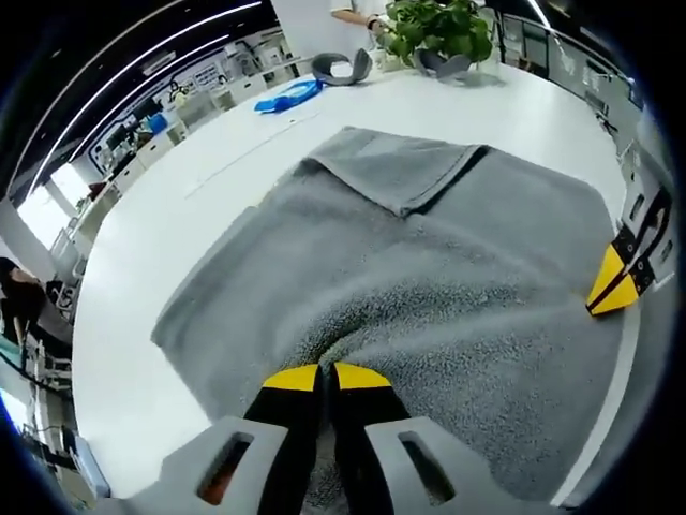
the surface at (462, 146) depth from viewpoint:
191 millimetres
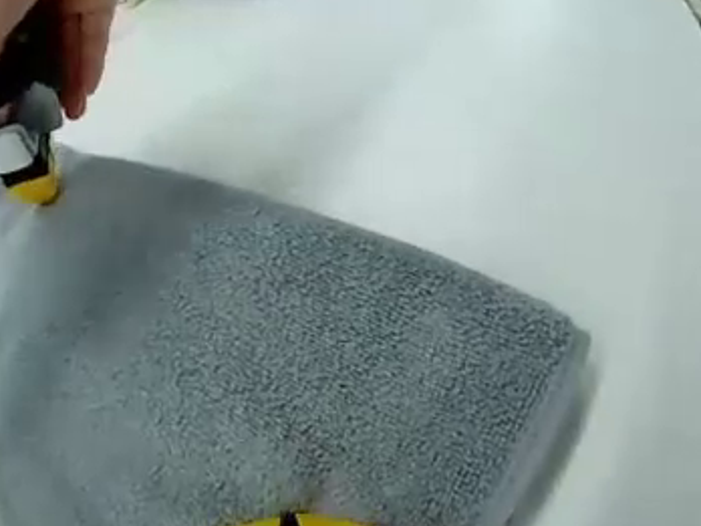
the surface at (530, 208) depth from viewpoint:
166 millimetres
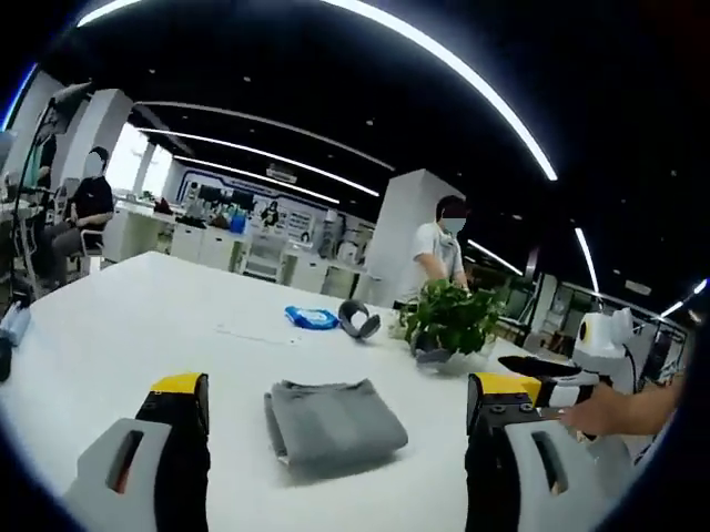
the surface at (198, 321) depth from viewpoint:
494 millimetres
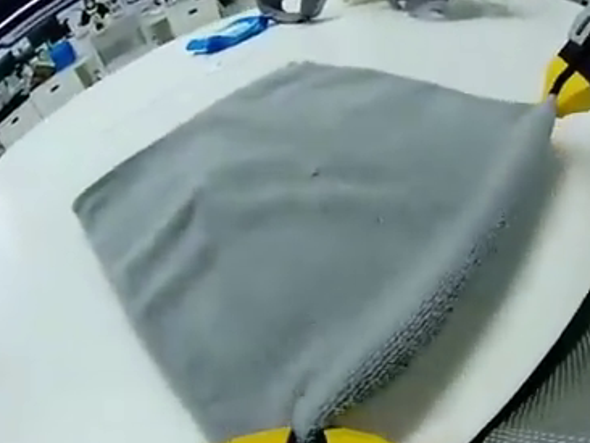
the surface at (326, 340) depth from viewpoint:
156 millimetres
